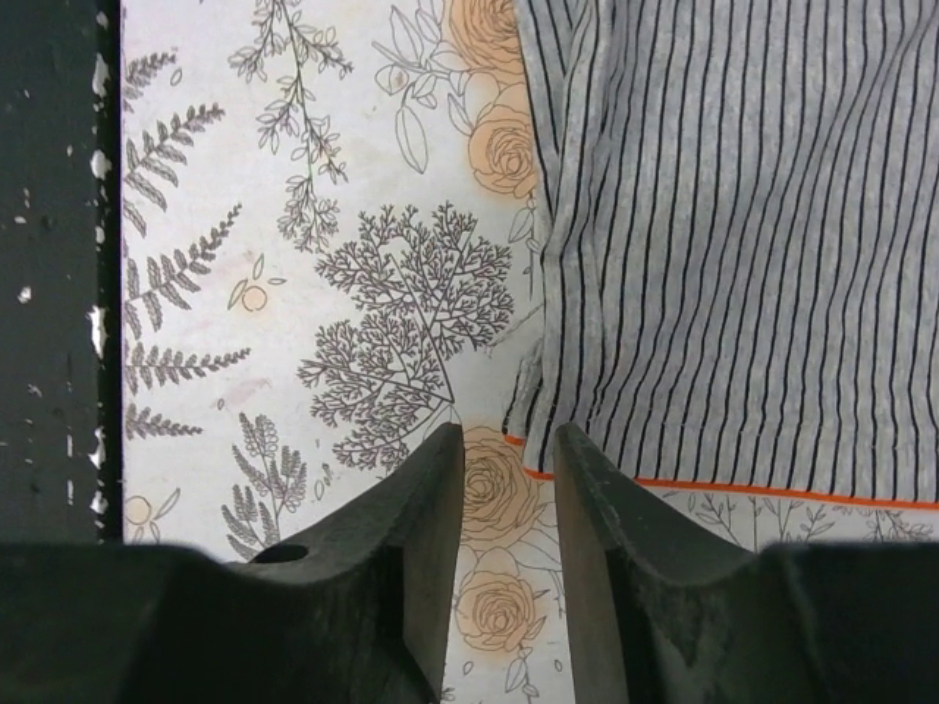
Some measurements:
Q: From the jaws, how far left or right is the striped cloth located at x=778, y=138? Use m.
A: 0.084 right
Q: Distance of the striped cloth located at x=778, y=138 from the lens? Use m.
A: 0.196
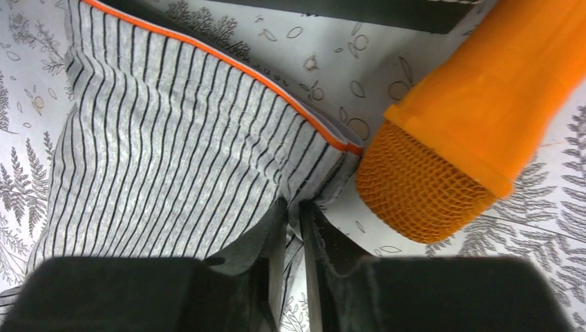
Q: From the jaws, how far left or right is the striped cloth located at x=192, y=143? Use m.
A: 0.054 left
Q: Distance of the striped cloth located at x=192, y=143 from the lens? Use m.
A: 0.159
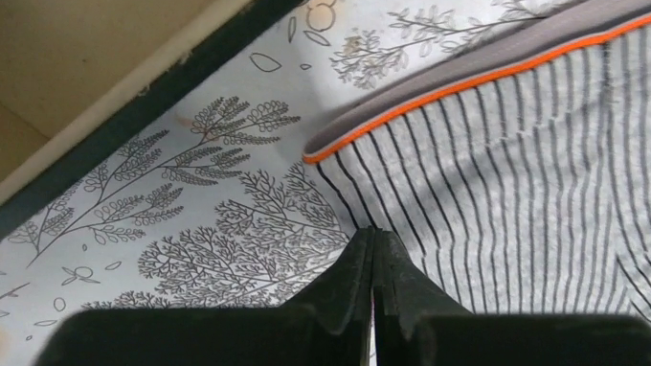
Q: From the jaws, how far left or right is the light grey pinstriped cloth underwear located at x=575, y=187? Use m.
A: 0.081 right
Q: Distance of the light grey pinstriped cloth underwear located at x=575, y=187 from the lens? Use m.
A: 0.170
